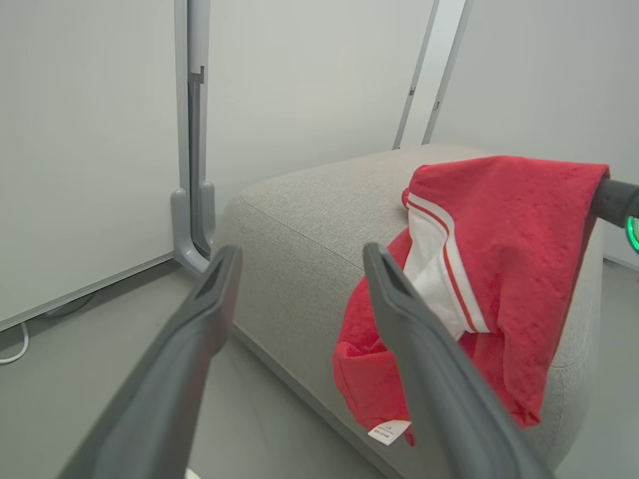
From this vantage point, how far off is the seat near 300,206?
49.6 cm
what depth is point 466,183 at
26.1 cm
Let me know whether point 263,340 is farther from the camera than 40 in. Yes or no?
no
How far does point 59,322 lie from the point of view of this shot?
65.4 cm
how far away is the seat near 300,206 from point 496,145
107.8 cm
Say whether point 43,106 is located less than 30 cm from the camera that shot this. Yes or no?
no
